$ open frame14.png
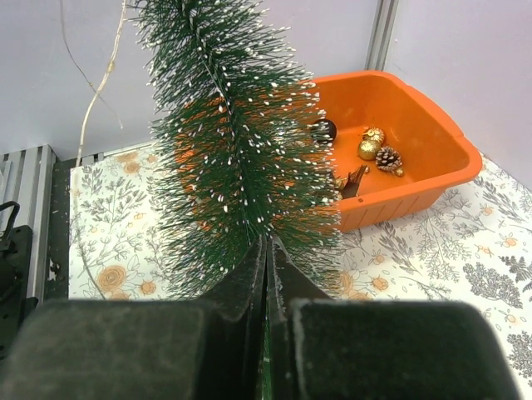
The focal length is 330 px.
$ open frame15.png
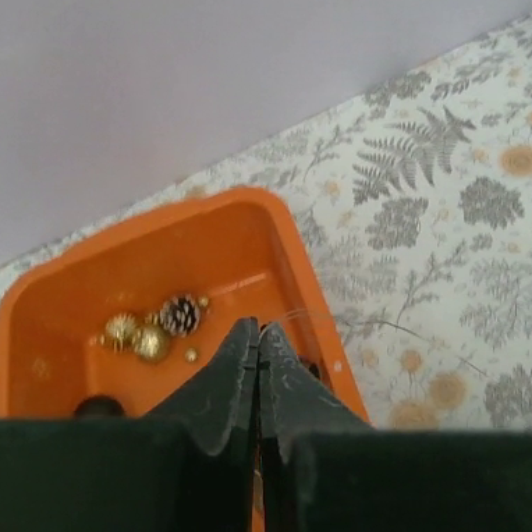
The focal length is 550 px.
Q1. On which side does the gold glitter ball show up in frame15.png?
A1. left

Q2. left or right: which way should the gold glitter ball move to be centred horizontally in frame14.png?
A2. left

